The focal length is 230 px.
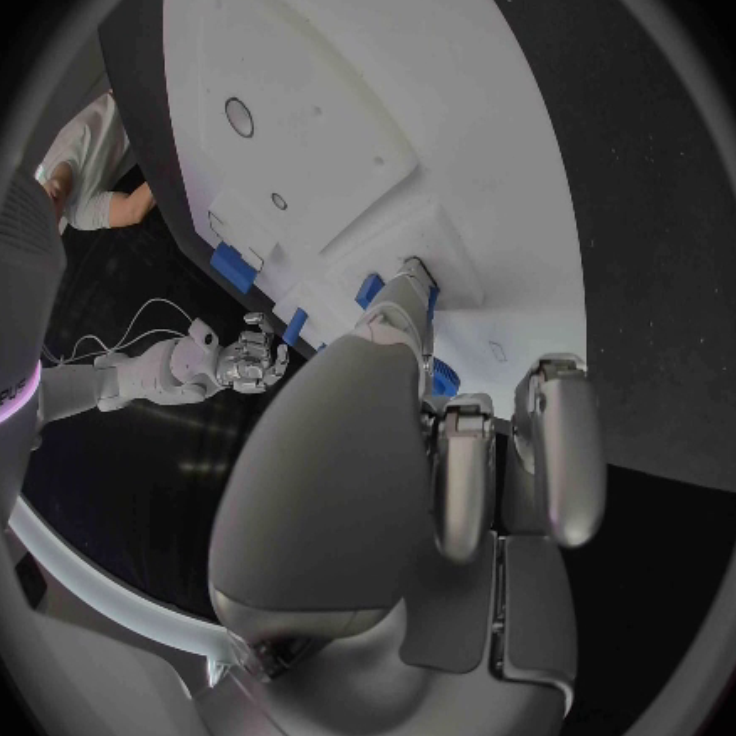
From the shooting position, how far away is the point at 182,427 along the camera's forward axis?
0.86m

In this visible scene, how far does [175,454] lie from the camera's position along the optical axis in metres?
0.82

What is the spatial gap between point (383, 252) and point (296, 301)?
0.16 m

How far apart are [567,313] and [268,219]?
0.21 meters

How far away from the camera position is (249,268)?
24.8cm

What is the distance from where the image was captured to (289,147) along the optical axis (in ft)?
0.29

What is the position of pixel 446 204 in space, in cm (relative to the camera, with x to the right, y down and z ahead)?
(3.4, -5.8, 8.7)

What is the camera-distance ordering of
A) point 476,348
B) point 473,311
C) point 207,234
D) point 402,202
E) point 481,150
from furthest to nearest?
point 207,234
point 476,348
point 473,311
point 402,202
point 481,150

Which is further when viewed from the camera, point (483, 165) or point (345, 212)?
point (345, 212)

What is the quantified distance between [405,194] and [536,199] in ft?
0.19

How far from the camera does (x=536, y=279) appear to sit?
0.287 feet

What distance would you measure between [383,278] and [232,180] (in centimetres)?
13.2

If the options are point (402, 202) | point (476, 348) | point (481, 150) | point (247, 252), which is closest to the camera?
point (481, 150)

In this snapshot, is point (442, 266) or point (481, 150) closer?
point (481, 150)

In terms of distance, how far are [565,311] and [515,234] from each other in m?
0.05

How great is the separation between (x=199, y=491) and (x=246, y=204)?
4.224 feet

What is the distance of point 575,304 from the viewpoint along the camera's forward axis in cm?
8.2

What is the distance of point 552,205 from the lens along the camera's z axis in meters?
0.06

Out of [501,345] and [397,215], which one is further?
[501,345]

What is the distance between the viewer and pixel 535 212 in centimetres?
6.6

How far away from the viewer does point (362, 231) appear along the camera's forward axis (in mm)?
128

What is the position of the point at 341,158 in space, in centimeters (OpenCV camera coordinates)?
(-1.2, -7.4, 8.5)

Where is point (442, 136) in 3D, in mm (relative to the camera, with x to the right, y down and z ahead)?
(27, -68, 65)
